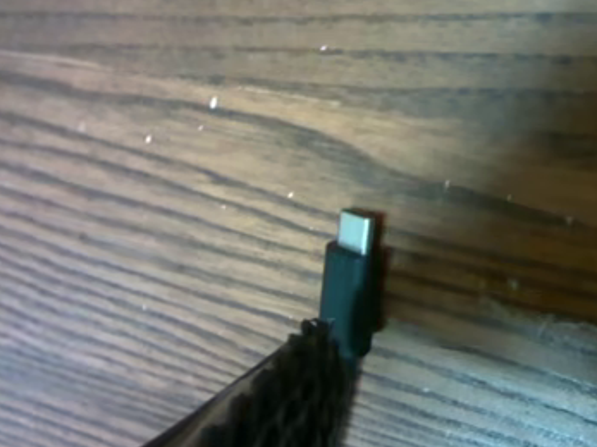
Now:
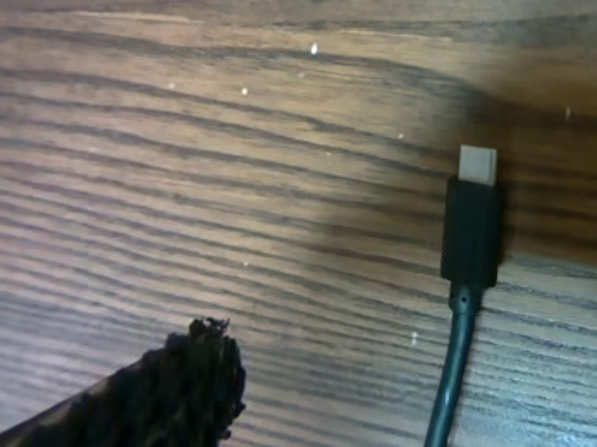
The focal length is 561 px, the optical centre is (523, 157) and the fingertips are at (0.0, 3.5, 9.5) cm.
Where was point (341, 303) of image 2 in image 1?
[230, 354]
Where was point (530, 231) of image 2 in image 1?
[408, 300]
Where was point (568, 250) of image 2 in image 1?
[444, 322]
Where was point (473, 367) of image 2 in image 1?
[352, 429]
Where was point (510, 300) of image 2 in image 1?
[387, 366]
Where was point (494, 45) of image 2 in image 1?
[379, 112]
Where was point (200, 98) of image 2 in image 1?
[107, 143]
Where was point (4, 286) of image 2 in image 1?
out of view
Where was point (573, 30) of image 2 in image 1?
[454, 102]
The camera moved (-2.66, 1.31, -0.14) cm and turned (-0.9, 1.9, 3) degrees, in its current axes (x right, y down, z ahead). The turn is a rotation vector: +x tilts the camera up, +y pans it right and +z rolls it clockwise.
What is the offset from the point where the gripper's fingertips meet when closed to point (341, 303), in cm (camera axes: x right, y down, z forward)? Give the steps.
Same point in image 1: (230, 354)
Lens distortion: small
Corrected for the turn = (230, 354) rotated by (0.9, -1.9, -3) degrees = (218, 363)
Shift in x = 218 - 341 = -123 px
Pixels from centre = 218 - 523 = -305 px
Depth = (focal length * move right - pixels from centre * move ahead) / shift = (561 * (-2.66) - (-305) * (-0.14)) / (-123) = (-1492.26 - 42.7) / (-123) = -1534.96 / (-123) = 12.5 cm
Right of the camera = (x - centre x) * depth / focal length = (341 - 523) * 12.5 / 561 = -4.1 cm
Down from the camera = (y - centre y) * depth / focal length = (303 - 157) * 12.5 / 561 = 3.3 cm
From the fingertips = (right, down, depth) - fingertips = (-4.1, 3.3, 12.5) - (0.0, 3.5, 9.5) = (-4.1, -0.2, 3.0) cm
Would the fingertips close on that exact spot? no
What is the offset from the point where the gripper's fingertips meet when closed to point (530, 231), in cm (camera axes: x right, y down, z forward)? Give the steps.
Same point in image 1: (408, 300)
Lens distortion: small
Corrected for the turn = (408, 300) rotated by (0.9, -1.9, -3) degrees = (396, 298)
Shift in x = 396 - 530 = -134 px
Pixels from centre = 396 - 523 = -127 px
Depth = (focal length * move right - pixels from centre * move ahead) / shift = (561 * (-2.66) - (-127) * (-0.14)) / (-134) = (-1492.26 - 17.78) / (-134) = -1510.04 / (-134) = 11.3 cm
Right of the camera = (x - centre x) * depth / focal length = (530 - 523) * 11.3 / 561 = 0.1 cm
Down from the camera = (y - centre y) * depth / focal length = (231 - 157) * 11.3 / 561 = 1.5 cm
From the fingertips = (right, down, depth) - fingertips = (0.1, 1.5, 11.3) - (0.0, 3.5, 9.5) = (0.1, -2.0, 1.8) cm
Would the fingertips close on that exact spot? no
